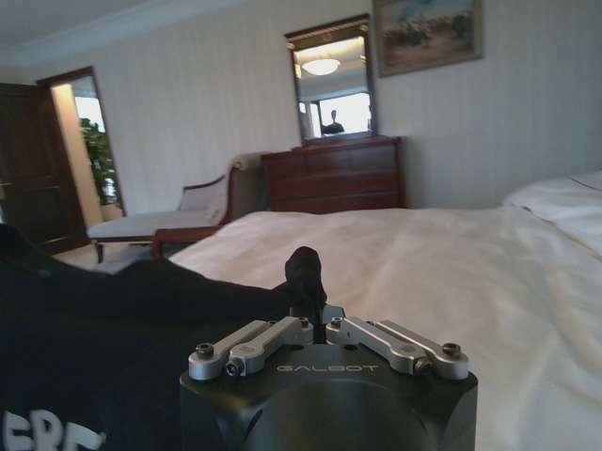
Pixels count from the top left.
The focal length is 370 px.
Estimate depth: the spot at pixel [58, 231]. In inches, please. 175.9 inches
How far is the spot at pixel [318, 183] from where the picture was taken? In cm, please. 299.0 centimetres
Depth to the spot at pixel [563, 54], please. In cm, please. 264.7 centimetres
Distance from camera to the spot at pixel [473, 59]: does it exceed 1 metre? yes
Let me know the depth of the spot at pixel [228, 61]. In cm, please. 350.3 centimetres
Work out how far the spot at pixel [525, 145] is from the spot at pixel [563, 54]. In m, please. 0.661 metres
